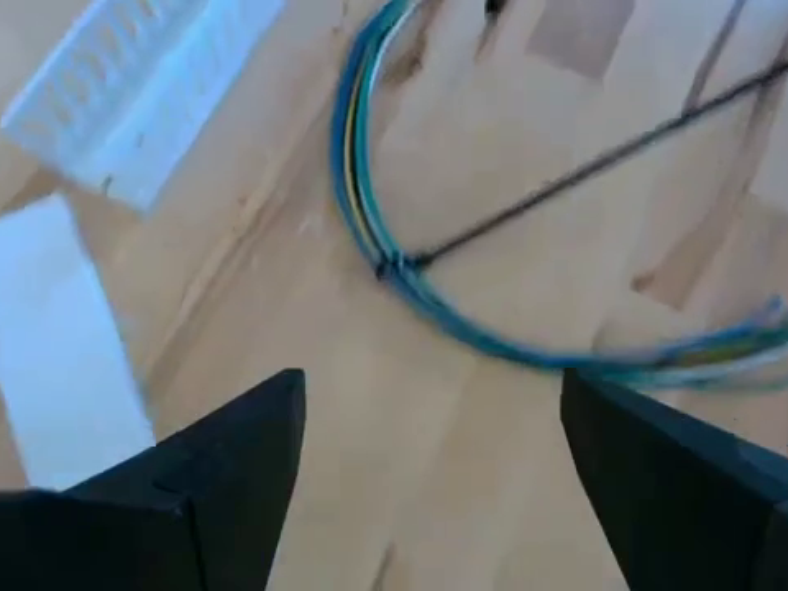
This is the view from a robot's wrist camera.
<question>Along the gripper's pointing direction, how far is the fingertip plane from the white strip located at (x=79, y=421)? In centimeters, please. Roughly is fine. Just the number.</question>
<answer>10</answer>
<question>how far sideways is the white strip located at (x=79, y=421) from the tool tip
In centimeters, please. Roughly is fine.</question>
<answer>left: 14</answer>
